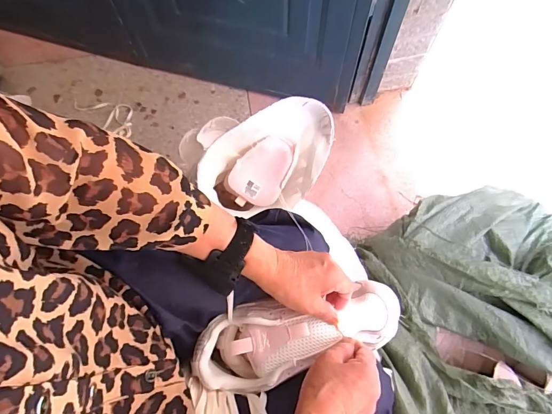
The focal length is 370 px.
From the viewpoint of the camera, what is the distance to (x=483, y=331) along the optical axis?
2.164 feet

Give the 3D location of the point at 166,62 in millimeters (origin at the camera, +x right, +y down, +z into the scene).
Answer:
(-327, -430, 1091)

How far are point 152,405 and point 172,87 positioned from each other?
3.177 ft

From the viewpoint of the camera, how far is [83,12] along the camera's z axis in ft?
3.31

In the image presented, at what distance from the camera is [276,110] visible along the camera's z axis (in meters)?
0.53

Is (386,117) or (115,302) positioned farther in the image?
(386,117)

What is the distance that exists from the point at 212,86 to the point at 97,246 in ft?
3.01

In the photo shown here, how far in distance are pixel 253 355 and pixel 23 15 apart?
1.23 meters

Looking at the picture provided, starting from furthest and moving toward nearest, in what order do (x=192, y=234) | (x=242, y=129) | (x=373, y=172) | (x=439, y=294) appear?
1. (x=373, y=172)
2. (x=439, y=294)
3. (x=242, y=129)
4. (x=192, y=234)

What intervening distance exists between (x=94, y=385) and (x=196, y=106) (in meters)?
0.94

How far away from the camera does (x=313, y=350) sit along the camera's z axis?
0.41m

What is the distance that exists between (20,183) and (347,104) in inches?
38.17

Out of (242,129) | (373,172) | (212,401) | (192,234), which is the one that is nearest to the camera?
(192,234)

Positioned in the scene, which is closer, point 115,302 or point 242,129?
point 115,302

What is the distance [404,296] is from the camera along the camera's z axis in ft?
2.31

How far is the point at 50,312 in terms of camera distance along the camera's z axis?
0.800 feet

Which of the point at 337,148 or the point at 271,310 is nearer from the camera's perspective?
the point at 271,310

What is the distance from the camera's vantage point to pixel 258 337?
0.42 metres

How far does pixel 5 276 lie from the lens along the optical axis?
20.1 centimetres

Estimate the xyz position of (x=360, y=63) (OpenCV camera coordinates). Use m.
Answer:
(0.223, -0.378, 0.964)

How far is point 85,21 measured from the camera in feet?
3.41

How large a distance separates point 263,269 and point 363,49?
0.77 meters

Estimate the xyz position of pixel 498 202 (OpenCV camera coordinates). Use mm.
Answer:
(480, -10, 790)
